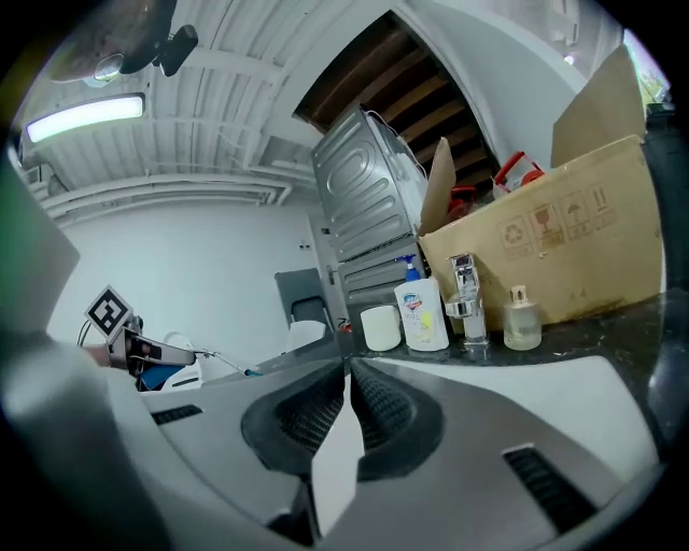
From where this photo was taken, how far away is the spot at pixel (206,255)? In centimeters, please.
Depth: 160.8cm.
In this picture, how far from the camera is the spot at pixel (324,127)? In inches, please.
Around 55.5in.
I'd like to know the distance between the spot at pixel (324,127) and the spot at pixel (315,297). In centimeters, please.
Close to 215.1cm.
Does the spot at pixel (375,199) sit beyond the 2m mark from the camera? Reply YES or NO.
NO
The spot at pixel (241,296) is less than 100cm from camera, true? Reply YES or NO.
NO
